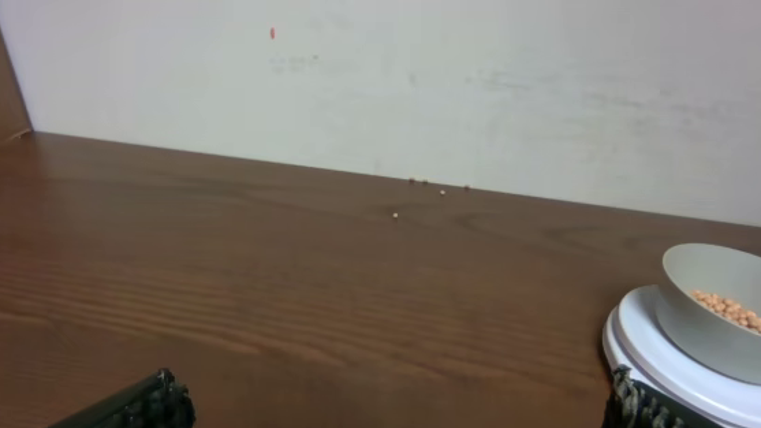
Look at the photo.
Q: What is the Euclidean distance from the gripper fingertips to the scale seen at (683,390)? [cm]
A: 27.1
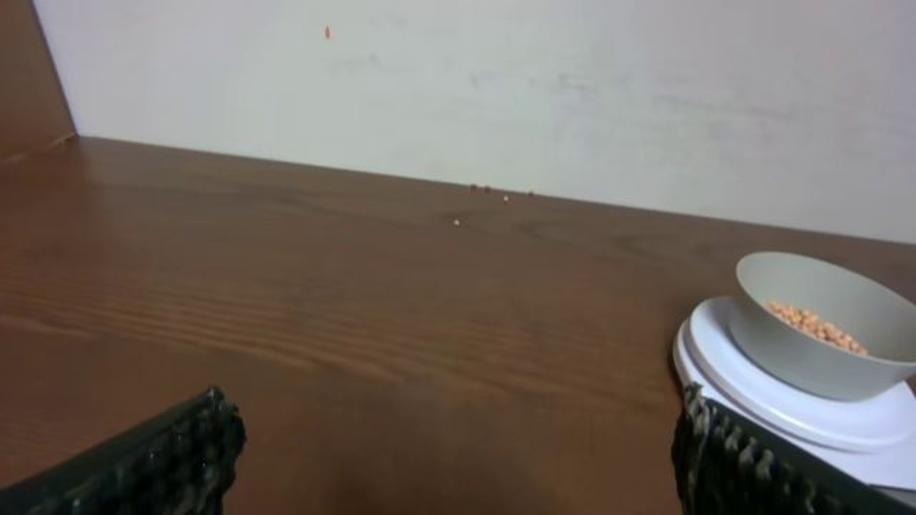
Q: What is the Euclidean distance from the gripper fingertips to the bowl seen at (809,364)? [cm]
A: 27.7
